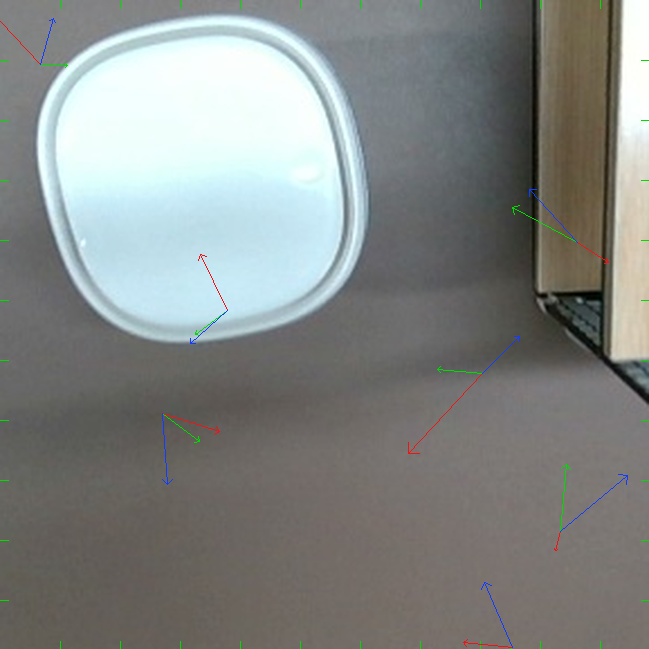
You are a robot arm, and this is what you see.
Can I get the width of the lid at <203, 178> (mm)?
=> 131 mm
